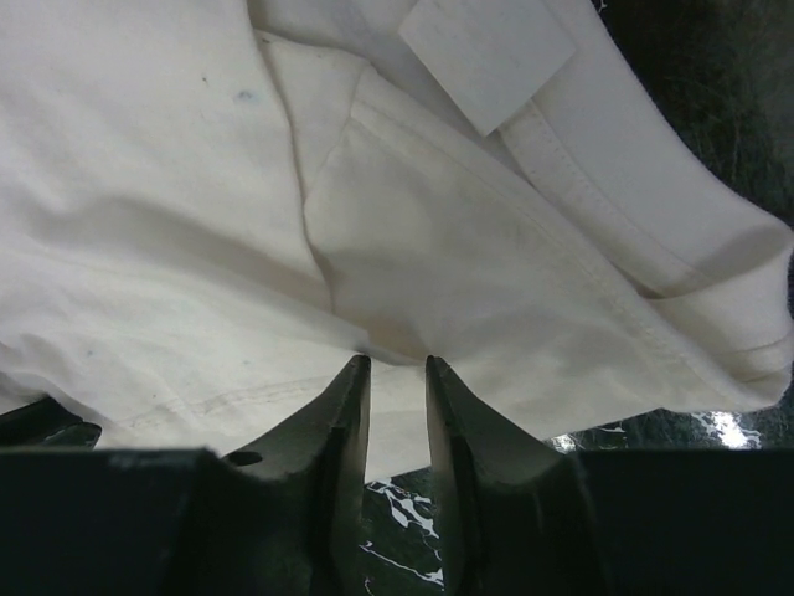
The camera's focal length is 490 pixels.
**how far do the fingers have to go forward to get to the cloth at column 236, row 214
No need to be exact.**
30mm

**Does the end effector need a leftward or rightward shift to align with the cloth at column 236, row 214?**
left

